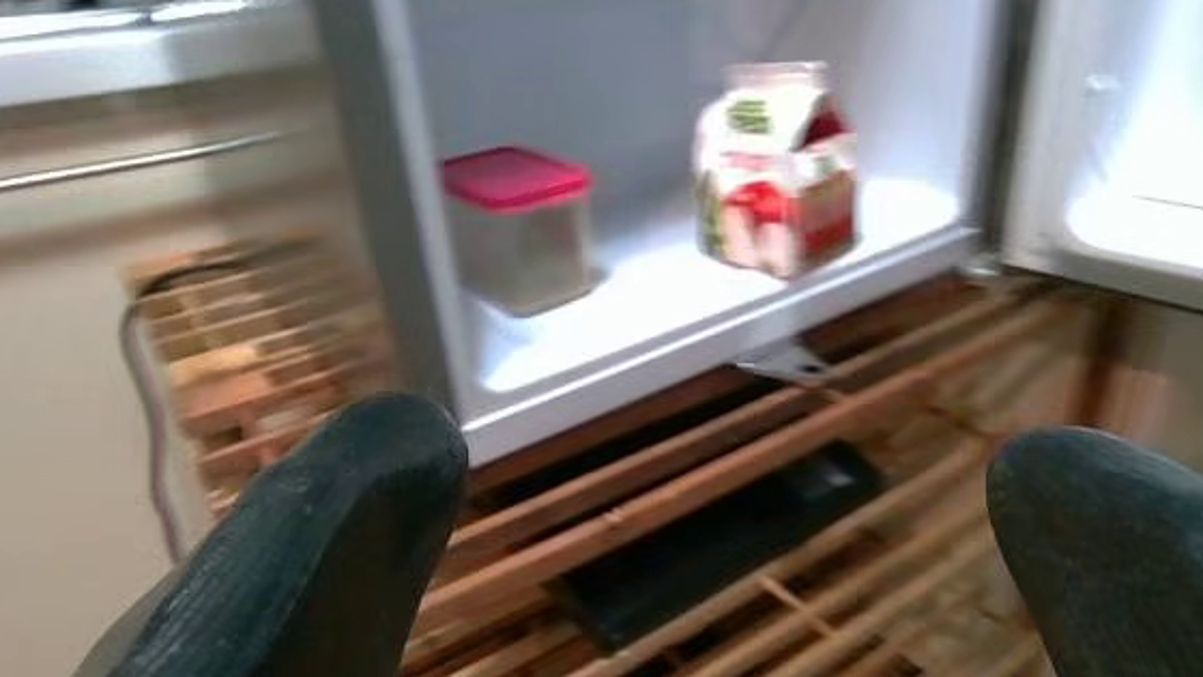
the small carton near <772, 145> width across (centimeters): 8.8
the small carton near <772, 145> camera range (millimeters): 453
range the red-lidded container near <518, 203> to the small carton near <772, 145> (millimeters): 137
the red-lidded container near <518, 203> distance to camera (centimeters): 42.3
